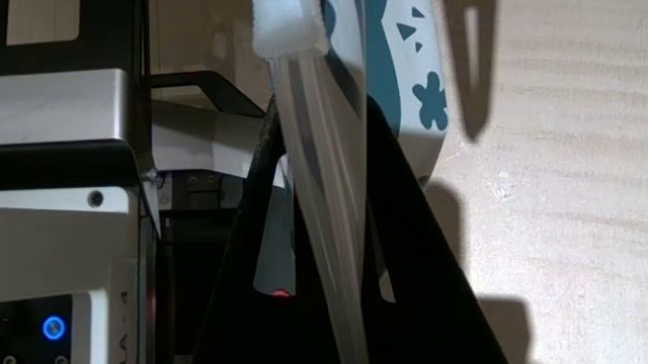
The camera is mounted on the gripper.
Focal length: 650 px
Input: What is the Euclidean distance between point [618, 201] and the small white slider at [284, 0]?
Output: I'd say 239 mm.
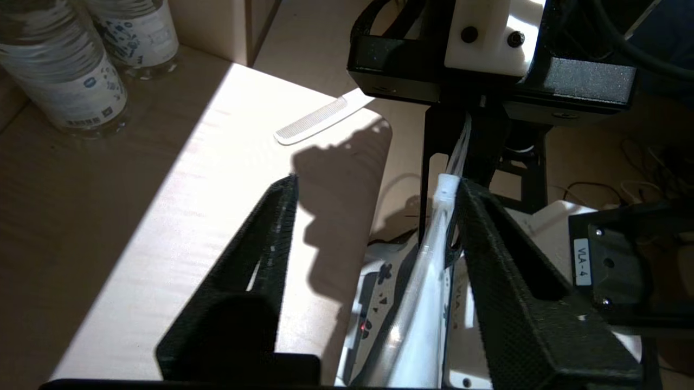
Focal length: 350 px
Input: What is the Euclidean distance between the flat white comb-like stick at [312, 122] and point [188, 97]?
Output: I'd say 136 mm.
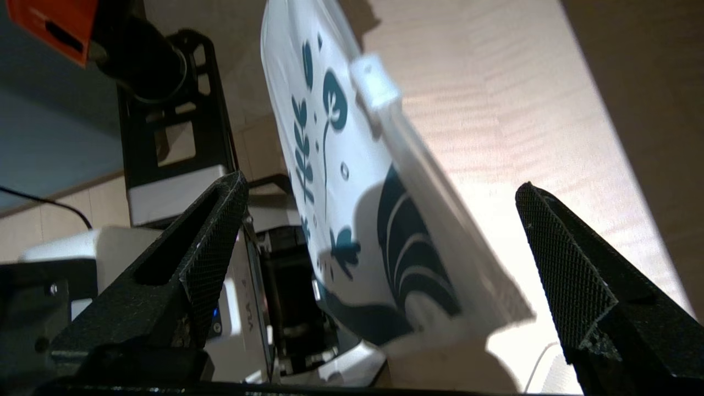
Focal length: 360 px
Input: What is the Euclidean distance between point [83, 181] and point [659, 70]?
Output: I'd say 1539 mm.
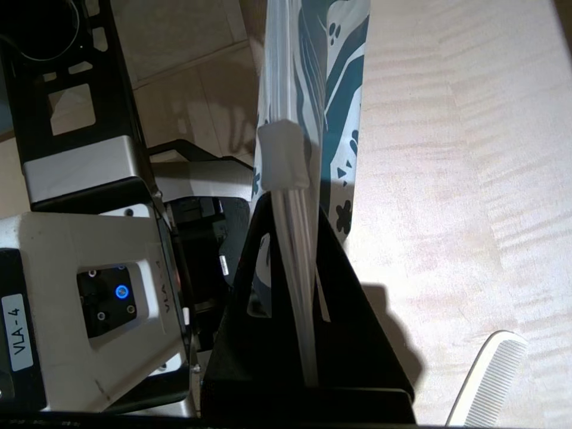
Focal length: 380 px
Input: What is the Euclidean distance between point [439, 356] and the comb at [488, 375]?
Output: I'd say 32 mm.
